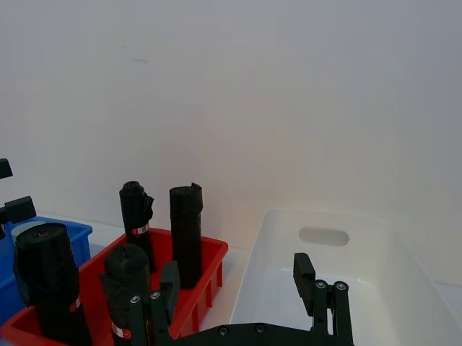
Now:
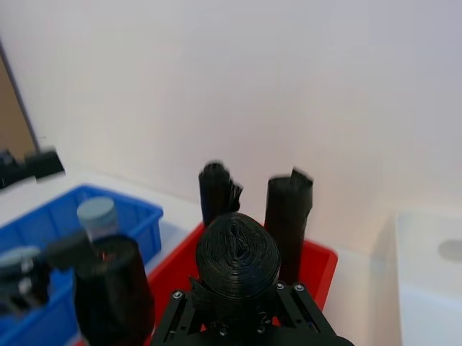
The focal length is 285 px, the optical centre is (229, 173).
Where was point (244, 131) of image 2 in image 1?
[160, 161]
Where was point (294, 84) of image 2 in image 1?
[193, 124]
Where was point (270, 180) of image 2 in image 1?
[171, 189]
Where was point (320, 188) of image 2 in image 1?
[221, 201]
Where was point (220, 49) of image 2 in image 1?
[138, 99]
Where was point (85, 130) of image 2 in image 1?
[19, 170]
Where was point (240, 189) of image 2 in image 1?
[152, 199]
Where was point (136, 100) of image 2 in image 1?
[69, 140]
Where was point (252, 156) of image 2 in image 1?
[168, 181]
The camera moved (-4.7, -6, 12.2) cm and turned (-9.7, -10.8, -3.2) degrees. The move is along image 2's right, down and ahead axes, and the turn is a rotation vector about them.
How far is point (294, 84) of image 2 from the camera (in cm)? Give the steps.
In image 1: (193, 124)
Lens distortion: small
Corrected for the turn = (193, 124) rotated by (9.7, 10.8, 3.2) degrees = (251, 72)
Shift in x = 251 - 294 = -43 px
Pixels from centre = 251 - 229 = 22 px
Depth = (focal length * move right - pixels from centre * move ahead) / shift = (285 * (-4.7) - 22 * 12.2) / (-43) = (-1339.5 - 268.4) / (-43) = -1607.9 / (-43) = 37.4 cm
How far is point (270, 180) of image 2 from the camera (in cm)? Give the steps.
In image 1: (171, 189)
Lens distortion: small
Corrected for the turn = (171, 189) rotated by (9.7, 10.8, 3.2) degrees = (226, 139)
Shift in x = 226 - 270 = -44 px
Pixels from centre = 226 - 229 = -3 px
Depth = (focal length * move right - pixels from centre * move ahead) / shift = (285 * (-4.7) - (-3) * 12.2) / (-44) = (-1339.5 - (-36.6)) / (-44) = -1302.9 / (-44) = 29.6 cm
